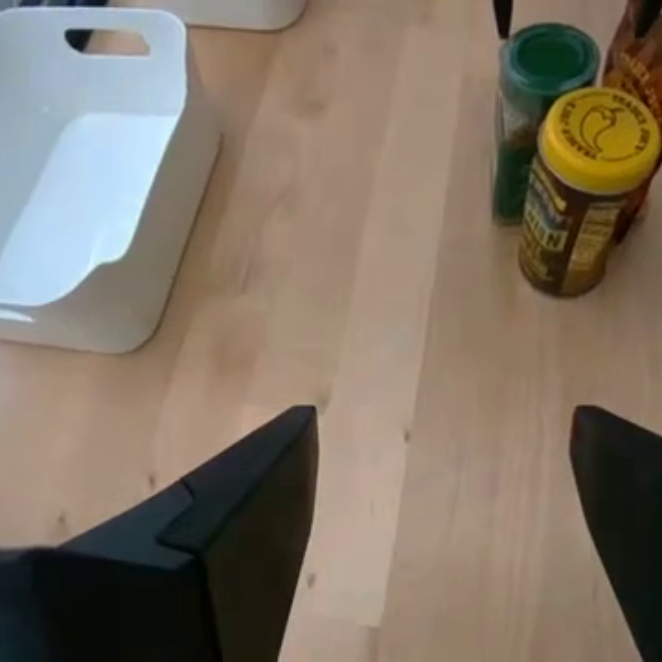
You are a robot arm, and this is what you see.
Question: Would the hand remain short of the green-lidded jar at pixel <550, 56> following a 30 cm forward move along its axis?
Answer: no

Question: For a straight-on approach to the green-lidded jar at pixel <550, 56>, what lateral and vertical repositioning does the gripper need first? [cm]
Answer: 6.3 cm right, then 8.4 cm up

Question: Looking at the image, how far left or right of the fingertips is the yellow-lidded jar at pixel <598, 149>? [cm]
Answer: 7.5 cm right

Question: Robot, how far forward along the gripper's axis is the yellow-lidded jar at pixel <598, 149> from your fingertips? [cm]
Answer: 15.8 cm

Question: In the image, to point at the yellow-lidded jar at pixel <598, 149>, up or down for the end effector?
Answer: up

